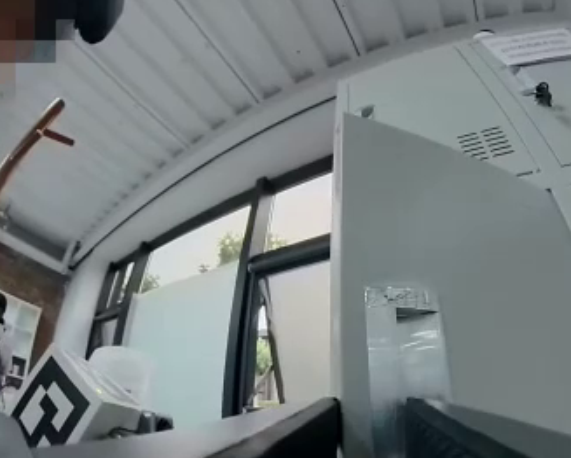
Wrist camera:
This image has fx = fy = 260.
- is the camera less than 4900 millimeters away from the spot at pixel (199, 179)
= Yep
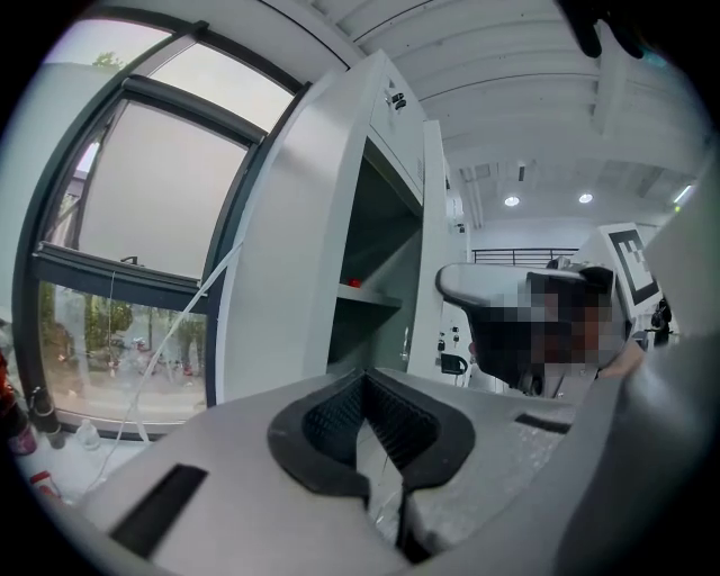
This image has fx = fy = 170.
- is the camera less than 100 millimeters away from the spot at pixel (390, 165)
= Nope
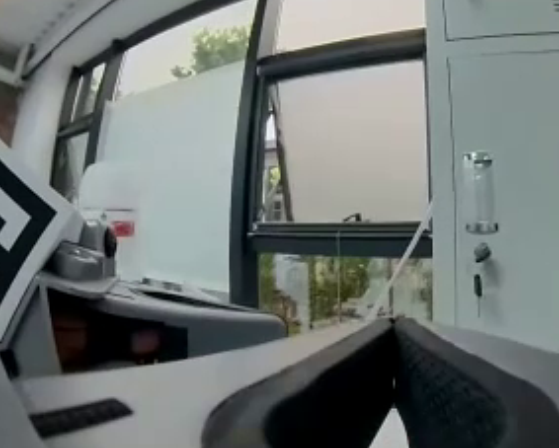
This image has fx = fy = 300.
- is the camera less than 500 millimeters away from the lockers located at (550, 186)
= Yep
